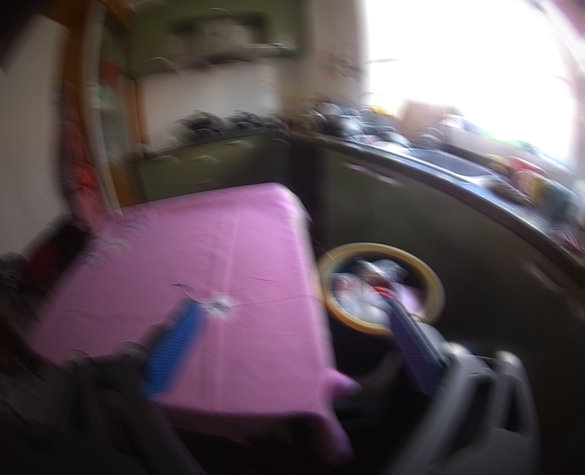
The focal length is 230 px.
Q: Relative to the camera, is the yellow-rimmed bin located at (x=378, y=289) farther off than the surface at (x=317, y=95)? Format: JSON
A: {"answer": false}
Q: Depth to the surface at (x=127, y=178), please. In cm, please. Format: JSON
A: {"answer_cm": 138.5}
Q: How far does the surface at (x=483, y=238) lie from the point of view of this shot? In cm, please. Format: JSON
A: {"answer_cm": 40.7}
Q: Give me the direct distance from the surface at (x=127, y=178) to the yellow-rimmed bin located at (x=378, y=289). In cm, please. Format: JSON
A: {"answer_cm": 184.5}
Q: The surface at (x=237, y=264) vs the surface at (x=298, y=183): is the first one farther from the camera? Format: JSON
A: {"answer": false}
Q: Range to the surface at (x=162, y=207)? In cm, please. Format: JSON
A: {"answer_cm": 58.1}
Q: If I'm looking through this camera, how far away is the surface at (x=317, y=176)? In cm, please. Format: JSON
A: {"answer_cm": 125.2}
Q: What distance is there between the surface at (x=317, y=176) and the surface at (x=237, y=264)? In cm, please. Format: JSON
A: {"answer_cm": 100.1}
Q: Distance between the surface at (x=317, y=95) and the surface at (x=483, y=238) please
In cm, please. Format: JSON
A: {"answer_cm": 196.1}
